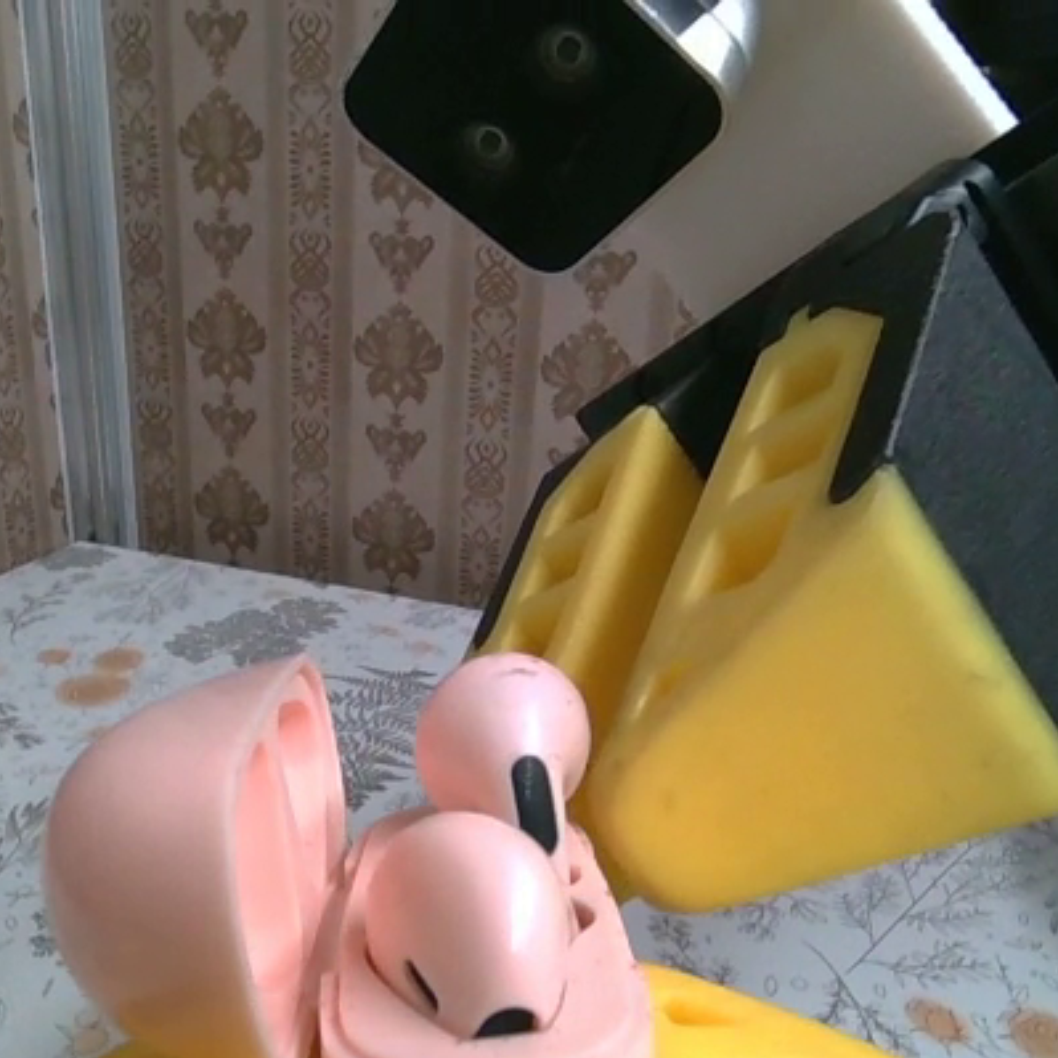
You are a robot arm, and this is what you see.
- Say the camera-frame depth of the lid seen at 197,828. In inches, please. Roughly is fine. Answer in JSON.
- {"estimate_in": 2}
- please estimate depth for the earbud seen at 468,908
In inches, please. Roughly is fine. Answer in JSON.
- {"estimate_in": 2}
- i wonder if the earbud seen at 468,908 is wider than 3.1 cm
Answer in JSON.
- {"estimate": false}
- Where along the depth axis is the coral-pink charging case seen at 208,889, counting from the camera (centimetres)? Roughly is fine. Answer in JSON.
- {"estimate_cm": 5}
